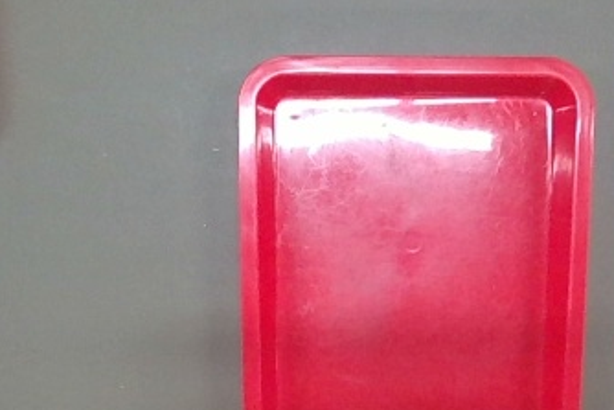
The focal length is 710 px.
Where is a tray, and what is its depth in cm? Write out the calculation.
Position in the image: (414, 186)
Opposite edges: (243, 273), (585, 273)
Span in the image = 585 − 243 = 342 px
Real span ≈ 26.3 cm
Depth = focal length × real span / span in the image = 710 × 26.3 / 342 = 54.6 cm
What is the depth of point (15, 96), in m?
0.554
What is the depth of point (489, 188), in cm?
56.2
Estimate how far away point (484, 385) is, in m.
0.586
